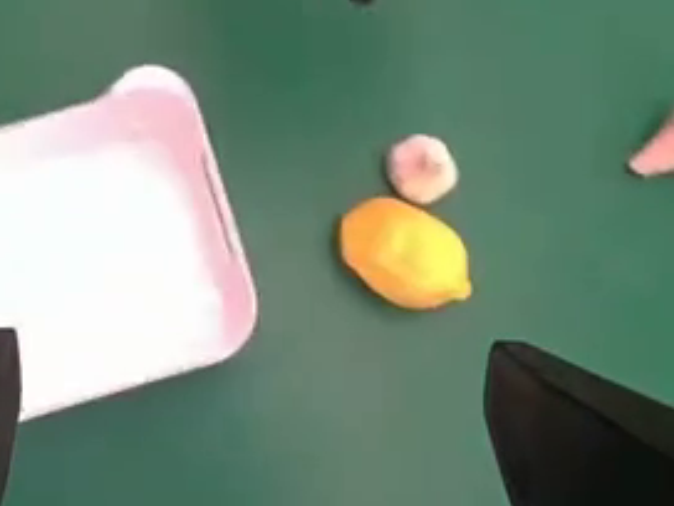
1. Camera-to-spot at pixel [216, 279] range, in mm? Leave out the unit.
424
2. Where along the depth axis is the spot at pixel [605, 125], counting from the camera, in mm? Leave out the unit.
481
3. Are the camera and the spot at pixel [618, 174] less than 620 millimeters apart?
yes
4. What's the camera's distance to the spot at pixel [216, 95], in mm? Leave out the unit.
447
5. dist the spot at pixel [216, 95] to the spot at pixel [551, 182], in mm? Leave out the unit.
191
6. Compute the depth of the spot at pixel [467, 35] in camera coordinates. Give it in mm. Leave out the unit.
477
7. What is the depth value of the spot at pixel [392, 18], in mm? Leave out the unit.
472
